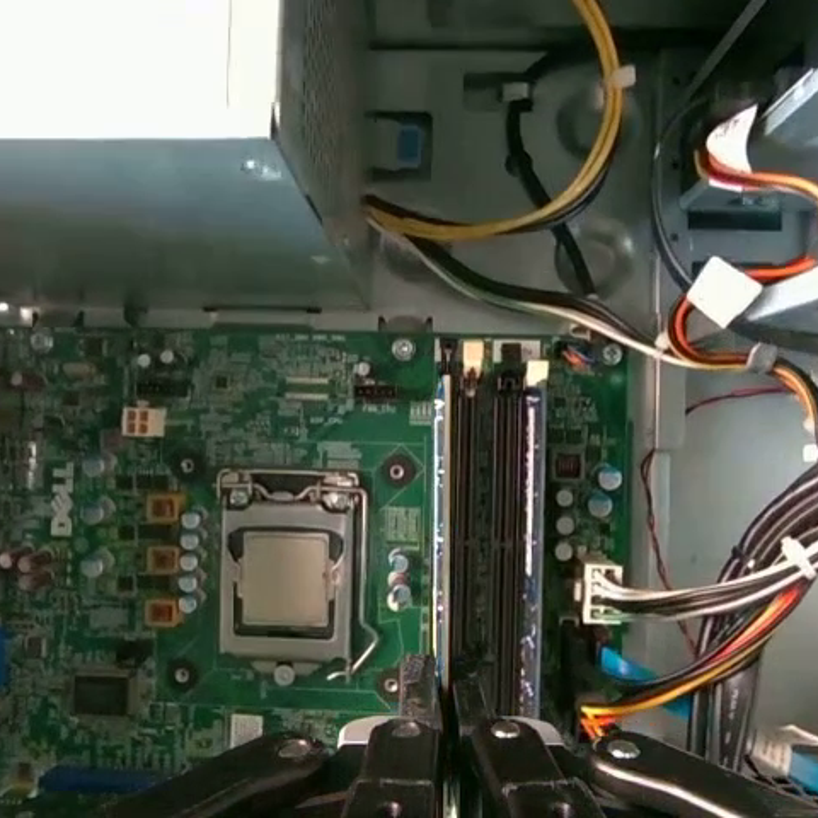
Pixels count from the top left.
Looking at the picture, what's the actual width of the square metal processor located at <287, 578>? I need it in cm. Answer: 3.2 cm
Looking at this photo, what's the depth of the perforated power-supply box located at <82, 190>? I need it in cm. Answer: 12.4 cm
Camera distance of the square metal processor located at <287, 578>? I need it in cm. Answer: 23.4 cm
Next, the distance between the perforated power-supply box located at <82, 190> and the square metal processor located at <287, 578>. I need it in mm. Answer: 148 mm
